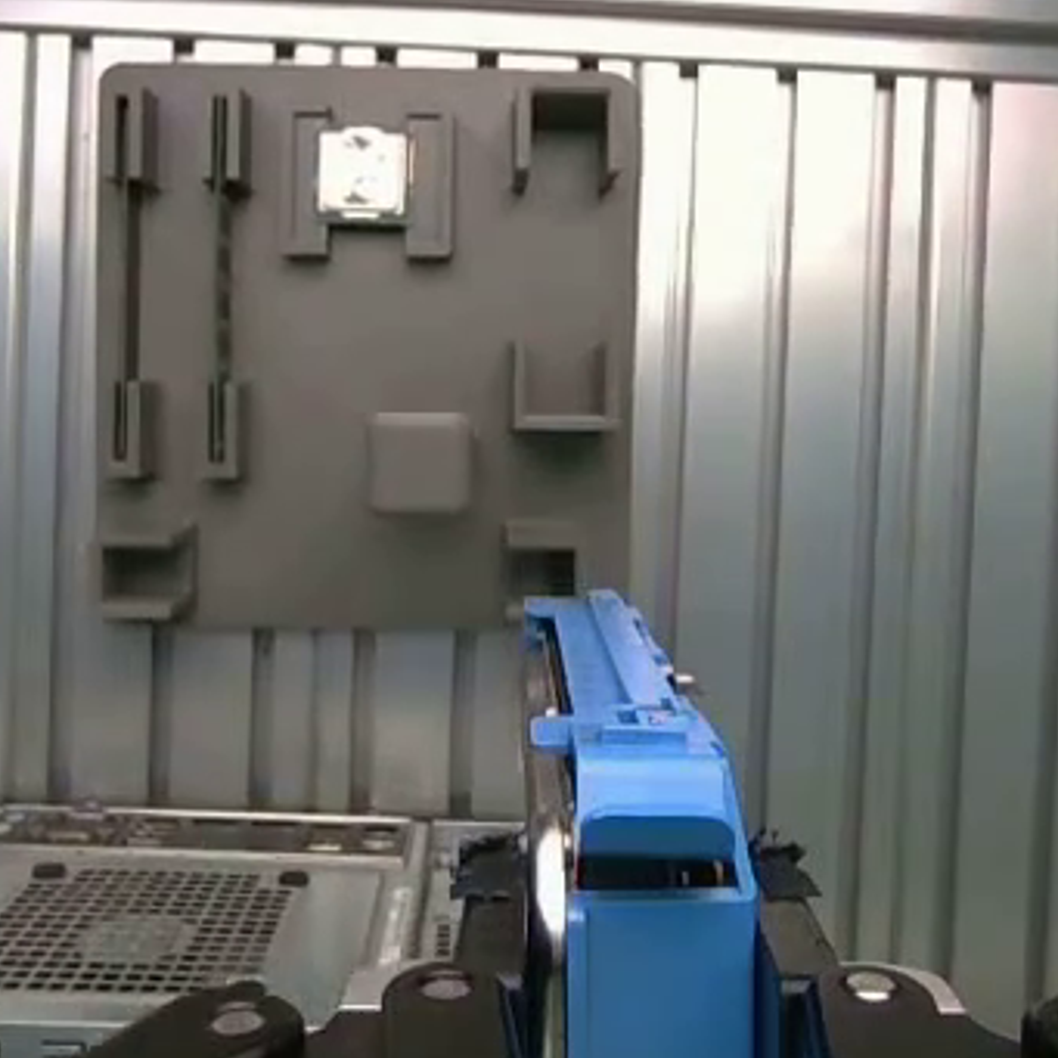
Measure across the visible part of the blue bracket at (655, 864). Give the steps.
Actual size ≈ 2.0 cm
Edges: (575, 872), (748, 855)
Size in the image = √((748 − 575)² + (872 − 855)²) = 174 px
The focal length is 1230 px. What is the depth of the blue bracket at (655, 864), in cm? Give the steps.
Distance = focal length × actual size / size in the image = 1230 × 2.0 / 174 = 14.1 cm
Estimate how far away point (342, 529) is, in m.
0.480
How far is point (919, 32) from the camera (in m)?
0.495
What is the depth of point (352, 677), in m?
0.486
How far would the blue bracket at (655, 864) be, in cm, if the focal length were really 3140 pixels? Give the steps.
Distance = focal length × actual size / size in the image = 3140 × 2.0 / 174 = 36.1 cm
